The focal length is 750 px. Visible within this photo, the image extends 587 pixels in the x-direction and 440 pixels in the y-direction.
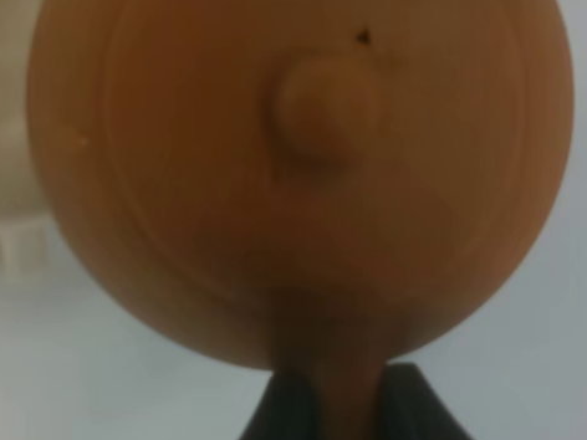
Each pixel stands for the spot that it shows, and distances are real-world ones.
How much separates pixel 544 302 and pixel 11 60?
230 mm

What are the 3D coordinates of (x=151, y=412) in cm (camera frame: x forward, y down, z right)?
(26.3, 6.7, -4.9)

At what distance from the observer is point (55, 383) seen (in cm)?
22.8

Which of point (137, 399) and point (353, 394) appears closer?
point (353, 394)

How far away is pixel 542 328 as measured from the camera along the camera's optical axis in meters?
0.313

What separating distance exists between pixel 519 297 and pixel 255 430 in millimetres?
238

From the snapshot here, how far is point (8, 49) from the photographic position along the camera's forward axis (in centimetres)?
16.1

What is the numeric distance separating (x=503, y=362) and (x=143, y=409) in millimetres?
156

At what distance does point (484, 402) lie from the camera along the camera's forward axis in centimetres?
33.4

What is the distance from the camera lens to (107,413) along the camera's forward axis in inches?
9.80

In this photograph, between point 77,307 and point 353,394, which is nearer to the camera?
point 353,394

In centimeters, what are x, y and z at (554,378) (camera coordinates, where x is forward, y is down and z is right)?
(31.7, 6.7, 11.0)

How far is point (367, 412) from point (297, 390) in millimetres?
10

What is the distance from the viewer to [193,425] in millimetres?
282

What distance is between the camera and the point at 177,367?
26.2 centimetres

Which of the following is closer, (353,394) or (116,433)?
(353,394)

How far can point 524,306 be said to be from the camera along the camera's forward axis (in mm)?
313
